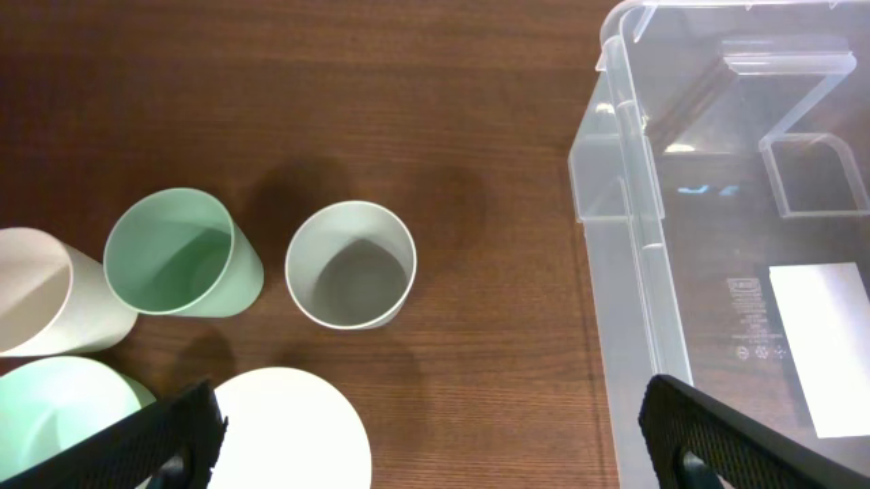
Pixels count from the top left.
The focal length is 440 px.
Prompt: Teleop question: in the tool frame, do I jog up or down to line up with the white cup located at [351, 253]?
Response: down

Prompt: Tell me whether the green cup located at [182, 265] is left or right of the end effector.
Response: left

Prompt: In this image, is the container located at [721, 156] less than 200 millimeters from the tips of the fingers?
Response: No

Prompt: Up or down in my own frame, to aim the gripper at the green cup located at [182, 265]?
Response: down

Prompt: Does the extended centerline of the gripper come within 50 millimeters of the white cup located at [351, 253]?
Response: No

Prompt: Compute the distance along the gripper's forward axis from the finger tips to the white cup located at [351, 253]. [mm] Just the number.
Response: 228

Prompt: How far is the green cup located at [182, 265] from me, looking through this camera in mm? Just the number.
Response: 322

